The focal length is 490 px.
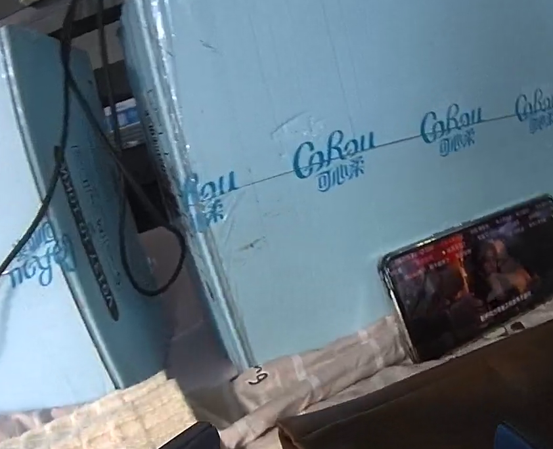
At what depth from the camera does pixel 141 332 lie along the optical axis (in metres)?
0.33

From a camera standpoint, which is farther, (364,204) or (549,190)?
(549,190)

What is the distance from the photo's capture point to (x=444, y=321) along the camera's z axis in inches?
11.32

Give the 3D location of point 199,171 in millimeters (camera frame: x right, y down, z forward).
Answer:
(-40, -28, 251)

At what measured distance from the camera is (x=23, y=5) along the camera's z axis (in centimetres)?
28.5

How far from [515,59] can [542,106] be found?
0.04 m

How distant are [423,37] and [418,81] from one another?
0.03 metres

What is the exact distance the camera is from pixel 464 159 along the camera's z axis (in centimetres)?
30.3

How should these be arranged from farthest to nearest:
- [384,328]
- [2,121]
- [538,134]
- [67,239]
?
[538,134] → [384,328] → [67,239] → [2,121]

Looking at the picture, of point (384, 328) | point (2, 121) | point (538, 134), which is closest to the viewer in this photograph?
point (2, 121)

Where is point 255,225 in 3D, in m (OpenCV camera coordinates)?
(-0.012, 0.000, 0.265)

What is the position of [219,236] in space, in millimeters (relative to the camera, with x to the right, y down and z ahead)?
(-30, 6, 260)

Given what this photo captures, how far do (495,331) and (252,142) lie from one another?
0.639 ft

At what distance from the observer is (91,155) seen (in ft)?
1.03

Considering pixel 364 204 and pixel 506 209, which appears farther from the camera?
pixel 506 209

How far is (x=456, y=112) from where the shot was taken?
0.30 meters

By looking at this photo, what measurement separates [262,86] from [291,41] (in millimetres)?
30

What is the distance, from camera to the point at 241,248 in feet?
0.87

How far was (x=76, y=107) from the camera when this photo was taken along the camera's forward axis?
11.23 inches

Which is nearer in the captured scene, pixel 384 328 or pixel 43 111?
pixel 43 111

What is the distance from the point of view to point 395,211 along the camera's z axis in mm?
292

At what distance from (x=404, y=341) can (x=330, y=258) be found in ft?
0.22

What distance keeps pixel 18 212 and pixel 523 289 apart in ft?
1.05
